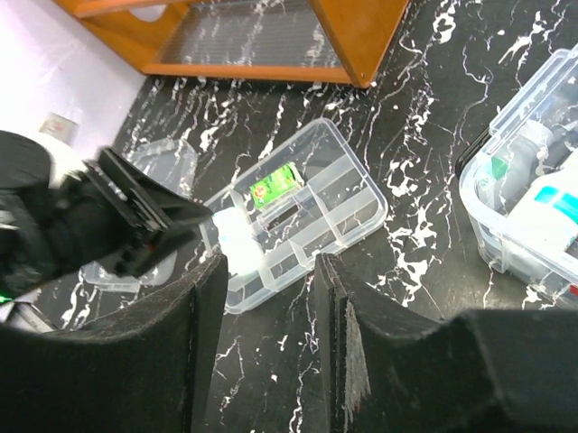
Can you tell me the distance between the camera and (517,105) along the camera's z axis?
211 millimetres

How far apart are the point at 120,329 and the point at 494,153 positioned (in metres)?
0.22

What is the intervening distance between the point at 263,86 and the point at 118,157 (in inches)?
10.68

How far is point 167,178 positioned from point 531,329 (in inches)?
22.37

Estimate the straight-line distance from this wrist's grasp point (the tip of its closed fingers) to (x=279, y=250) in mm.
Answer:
252

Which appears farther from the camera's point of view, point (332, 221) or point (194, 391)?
point (332, 221)

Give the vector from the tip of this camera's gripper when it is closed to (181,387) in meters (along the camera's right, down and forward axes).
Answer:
(-0.019, 0.025, -0.062)

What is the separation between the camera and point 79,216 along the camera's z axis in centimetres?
27.7

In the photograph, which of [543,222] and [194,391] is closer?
[194,391]

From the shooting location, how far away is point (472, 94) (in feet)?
1.17

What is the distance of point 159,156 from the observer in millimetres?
585

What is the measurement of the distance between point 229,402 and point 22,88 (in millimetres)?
591

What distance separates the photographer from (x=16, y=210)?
200 mm

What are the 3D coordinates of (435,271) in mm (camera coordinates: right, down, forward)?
(129, 46, 313)

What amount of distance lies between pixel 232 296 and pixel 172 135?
1.048 ft

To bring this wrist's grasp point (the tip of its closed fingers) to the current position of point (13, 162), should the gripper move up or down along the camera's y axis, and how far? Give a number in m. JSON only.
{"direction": "up", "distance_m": 0.049}

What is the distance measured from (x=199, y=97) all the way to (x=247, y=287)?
353mm

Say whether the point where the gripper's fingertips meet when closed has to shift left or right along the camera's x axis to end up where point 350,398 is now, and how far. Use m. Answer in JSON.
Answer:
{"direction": "right", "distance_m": 0.022}

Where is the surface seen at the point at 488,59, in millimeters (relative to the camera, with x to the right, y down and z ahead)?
(203, -164, 360)

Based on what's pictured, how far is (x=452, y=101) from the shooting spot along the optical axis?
0.36m

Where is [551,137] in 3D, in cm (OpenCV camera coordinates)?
(19.1, -6.0, 25.6)

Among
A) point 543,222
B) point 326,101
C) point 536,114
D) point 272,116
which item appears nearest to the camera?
point 536,114

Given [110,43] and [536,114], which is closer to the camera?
[536,114]

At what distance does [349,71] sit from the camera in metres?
0.39

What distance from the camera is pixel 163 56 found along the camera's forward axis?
69.9cm

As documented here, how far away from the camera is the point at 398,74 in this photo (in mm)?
409

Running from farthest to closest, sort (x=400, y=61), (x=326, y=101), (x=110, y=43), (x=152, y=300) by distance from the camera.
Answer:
(x=110, y=43), (x=326, y=101), (x=400, y=61), (x=152, y=300)
